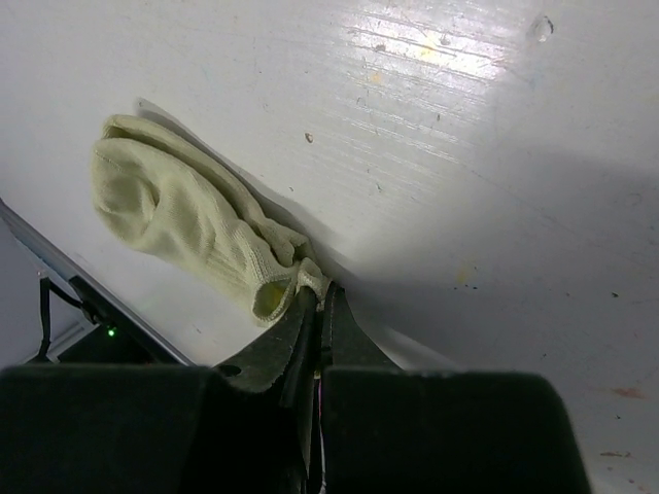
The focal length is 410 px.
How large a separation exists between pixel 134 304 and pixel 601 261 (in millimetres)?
384

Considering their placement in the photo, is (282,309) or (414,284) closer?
(414,284)

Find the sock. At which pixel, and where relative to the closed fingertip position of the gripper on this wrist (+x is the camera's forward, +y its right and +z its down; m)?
(175, 221), offset (0.013, -0.060, -0.028)

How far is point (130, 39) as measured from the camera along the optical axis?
0.137 meters

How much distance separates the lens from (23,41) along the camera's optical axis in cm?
19.0

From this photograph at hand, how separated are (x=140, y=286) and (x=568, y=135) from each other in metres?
0.325

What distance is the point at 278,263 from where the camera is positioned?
0.462ft

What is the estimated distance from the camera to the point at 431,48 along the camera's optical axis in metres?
0.078

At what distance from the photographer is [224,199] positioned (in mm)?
147

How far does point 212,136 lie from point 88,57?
7.3cm

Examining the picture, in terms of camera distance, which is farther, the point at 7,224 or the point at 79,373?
the point at 7,224

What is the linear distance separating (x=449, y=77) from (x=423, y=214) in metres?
0.035

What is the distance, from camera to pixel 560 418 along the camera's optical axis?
0.104ft

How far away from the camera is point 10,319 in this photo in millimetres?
632

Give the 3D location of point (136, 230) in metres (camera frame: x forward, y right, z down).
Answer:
(0.190, -0.095, -0.007)

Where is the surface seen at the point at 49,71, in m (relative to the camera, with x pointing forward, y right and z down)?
(0.192, -0.138, -0.083)

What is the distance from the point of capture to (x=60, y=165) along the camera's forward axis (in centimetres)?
26.8
